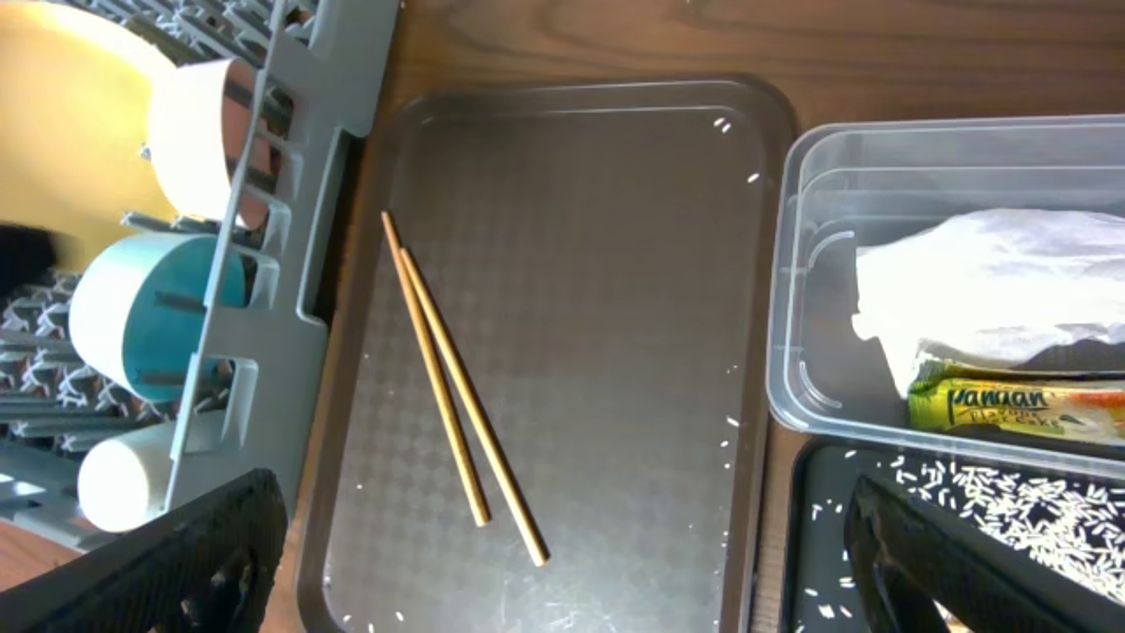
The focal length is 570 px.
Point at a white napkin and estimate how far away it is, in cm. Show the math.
Pixel: (997, 287)
Endpoints: (973, 213), (1011, 365)
Apparent size = √((1011 − 973)² + (365 − 213)²) = 157 px
Physical size ≈ 7.6 cm
Depth = focal length × physical size / apparent size = 570 × 7.6 / 157 = 27.6 cm
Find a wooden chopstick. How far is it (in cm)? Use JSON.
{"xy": [463, 458], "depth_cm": 38.1}
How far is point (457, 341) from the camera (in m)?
0.399
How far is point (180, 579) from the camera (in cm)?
7.1
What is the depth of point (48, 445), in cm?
49.1
